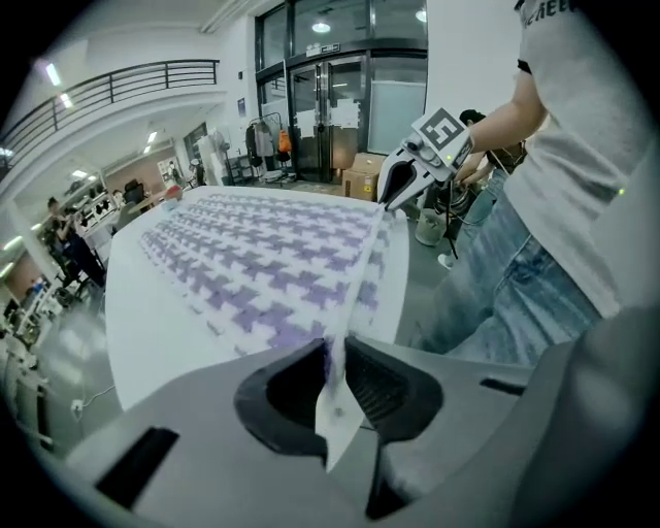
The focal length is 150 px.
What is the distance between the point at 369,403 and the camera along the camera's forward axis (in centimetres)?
7.5

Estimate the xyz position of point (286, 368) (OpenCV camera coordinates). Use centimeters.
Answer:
(-2.2, 4.9, 6.6)

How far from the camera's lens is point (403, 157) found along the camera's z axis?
221 millimetres

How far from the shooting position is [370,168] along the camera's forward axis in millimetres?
3754

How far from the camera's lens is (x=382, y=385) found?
0.07m

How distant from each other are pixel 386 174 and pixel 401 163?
3.3 centimetres

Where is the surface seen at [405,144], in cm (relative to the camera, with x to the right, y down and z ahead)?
(11.9, -19.9, 20.5)

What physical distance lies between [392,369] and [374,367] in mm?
13

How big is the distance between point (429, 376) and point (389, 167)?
293 mm

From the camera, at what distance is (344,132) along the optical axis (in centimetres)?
386.2

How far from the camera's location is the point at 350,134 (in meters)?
3.87

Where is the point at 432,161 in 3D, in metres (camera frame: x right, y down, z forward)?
(0.153, -0.162, 0.191)

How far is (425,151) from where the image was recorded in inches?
7.44

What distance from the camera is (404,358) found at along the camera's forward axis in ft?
0.22

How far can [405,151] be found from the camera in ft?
0.70
